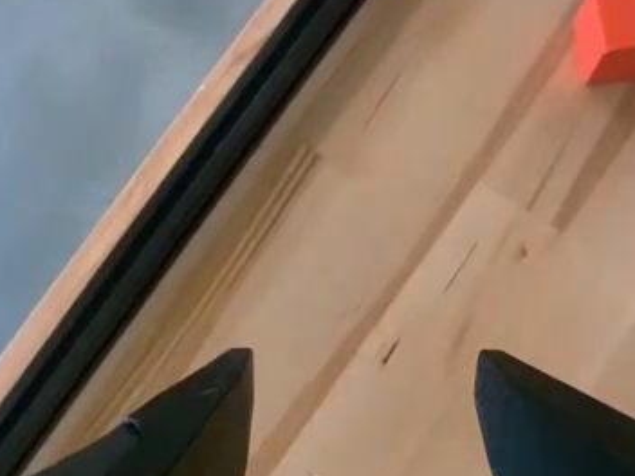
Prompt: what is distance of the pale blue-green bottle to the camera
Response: I can't spot any pale blue-green bottle.

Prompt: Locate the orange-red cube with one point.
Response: (625, 29)

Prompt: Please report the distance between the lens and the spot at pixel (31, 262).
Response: About 130.2 cm

